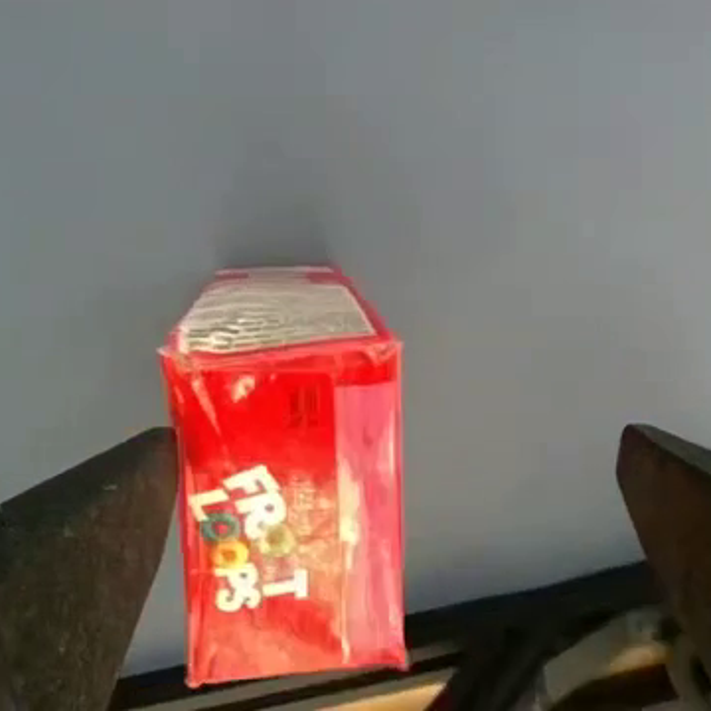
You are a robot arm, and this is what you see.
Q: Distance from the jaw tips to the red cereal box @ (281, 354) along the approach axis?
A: 11mm
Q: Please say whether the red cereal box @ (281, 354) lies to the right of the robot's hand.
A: no
